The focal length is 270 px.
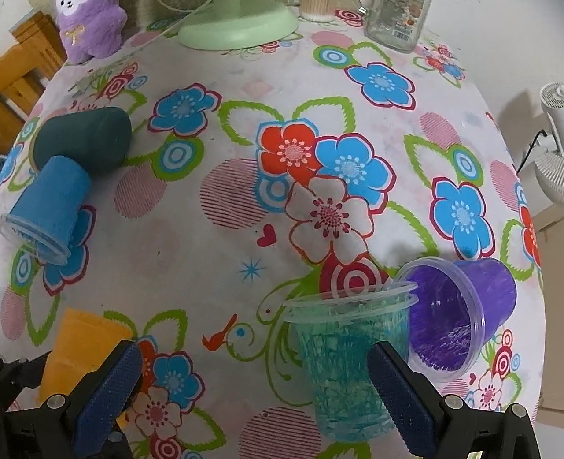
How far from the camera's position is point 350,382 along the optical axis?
0.114 m

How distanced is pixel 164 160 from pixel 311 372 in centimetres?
20.8

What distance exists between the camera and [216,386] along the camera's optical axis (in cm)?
15.8

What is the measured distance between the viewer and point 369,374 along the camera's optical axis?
104 millimetres

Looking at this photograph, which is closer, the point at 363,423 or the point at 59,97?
the point at 363,423

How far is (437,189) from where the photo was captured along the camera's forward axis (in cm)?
21.8

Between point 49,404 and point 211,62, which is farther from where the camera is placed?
point 211,62

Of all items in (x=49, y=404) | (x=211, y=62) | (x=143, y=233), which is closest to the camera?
(x=49, y=404)

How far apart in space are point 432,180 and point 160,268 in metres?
0.246

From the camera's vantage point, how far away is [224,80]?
10.44 inches

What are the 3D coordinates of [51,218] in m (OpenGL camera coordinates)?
(-0.176, 0.015, -0.153)

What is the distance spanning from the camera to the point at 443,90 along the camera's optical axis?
0.907 ft

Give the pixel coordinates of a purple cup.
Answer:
(463, 313)

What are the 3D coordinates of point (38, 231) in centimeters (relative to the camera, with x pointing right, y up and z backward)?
(-17.6, 0.6, -13.9)

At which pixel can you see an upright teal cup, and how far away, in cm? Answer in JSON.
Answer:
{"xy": [349, 361], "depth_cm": 11.5}

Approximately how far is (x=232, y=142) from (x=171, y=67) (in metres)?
0.172

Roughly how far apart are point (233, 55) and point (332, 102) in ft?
0.475

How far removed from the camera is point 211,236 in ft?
0.650

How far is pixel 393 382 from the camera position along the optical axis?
0.082 metres
